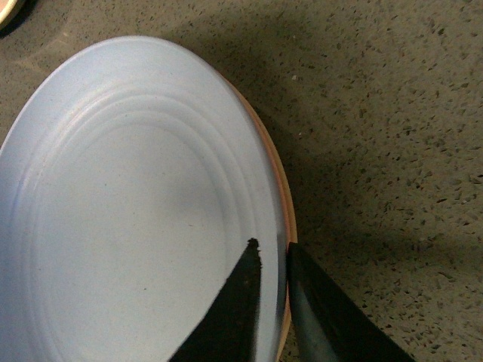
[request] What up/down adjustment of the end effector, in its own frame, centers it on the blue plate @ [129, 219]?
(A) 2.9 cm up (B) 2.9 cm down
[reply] B
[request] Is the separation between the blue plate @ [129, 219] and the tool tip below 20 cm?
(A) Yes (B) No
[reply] A
